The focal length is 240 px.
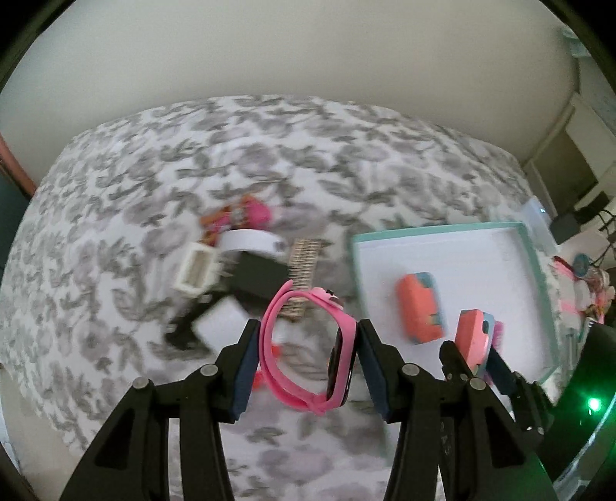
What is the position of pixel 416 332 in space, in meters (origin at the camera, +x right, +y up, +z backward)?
(0.100, -0.062, -0.195)

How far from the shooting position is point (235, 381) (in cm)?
7.5

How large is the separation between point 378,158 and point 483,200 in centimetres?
18.3

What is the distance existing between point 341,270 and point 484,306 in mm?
186

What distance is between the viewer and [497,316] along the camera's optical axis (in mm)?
220

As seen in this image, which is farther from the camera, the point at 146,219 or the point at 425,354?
the point at 146,219

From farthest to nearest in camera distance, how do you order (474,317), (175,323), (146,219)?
(146,219)
(175,323)
(474,317)

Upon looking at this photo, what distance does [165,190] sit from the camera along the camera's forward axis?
275mm

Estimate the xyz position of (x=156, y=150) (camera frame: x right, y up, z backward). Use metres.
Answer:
(-0.261, 0.198, -0.312)

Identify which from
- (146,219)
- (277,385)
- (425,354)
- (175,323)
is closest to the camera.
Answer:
(277,385)

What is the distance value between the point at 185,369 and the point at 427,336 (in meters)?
0.235

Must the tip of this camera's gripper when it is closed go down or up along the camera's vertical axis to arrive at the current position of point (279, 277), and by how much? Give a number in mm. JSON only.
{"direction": "up", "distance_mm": 24}

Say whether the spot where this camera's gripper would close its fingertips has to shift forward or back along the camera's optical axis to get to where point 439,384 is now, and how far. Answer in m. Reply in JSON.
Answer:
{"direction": "back", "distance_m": 0.063}

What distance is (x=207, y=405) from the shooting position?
0.199ft

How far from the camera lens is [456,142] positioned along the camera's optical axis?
34.0cm

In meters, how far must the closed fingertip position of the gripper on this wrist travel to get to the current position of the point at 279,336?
0.086

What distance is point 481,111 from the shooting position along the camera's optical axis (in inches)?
12.95

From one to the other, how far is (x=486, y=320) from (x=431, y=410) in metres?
0.131

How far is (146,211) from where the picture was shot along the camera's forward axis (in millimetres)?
263

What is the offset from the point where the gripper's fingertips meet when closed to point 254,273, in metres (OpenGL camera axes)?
(-0.045, 0.027, -0.068)

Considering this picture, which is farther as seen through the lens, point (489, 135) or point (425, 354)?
point (489, 135)

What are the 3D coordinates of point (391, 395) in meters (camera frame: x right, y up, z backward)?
(0.029, -0.044, -0.068)

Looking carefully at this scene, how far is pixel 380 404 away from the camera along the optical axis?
7.2 cm

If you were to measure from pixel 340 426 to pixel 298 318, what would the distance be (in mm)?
113

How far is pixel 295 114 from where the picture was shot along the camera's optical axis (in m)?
0.339

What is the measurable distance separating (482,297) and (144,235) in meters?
0.429

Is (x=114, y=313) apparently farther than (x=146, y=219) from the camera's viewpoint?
No
